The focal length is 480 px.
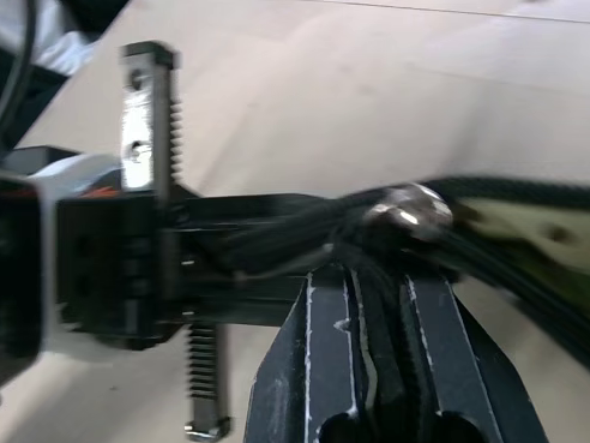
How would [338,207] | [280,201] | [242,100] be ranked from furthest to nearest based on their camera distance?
[242,100]
[280,201]
[338,207]

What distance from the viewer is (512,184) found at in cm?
7.3

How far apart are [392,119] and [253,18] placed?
0.17 metres

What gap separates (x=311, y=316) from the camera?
0.07 metres

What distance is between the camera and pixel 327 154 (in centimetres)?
23.8

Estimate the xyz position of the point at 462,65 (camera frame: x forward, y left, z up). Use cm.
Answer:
(21.9, -7.9, 7.4)

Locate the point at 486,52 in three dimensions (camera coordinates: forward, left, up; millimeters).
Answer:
(216, -90, 79)

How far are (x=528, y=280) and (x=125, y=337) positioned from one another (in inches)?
3.74

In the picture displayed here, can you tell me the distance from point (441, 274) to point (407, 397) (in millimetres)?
24

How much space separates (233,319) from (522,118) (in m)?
0.14

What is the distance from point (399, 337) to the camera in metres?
0.07

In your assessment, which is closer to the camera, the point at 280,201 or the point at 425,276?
the point at 425,276

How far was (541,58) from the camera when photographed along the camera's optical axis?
0.20m

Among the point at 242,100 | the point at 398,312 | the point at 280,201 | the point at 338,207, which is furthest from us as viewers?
the point at 242,100

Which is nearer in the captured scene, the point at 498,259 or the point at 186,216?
the point at 498,259

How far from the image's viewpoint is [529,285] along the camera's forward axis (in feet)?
0.24

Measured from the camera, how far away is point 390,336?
0.07 metres

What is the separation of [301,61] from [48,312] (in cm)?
21.2

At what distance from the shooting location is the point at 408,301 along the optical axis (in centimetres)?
7.2

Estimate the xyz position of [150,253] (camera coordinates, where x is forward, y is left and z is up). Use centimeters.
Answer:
(11.8, 3.6, -0.8)

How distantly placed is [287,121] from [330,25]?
74 millimetres

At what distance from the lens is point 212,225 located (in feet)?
0.41
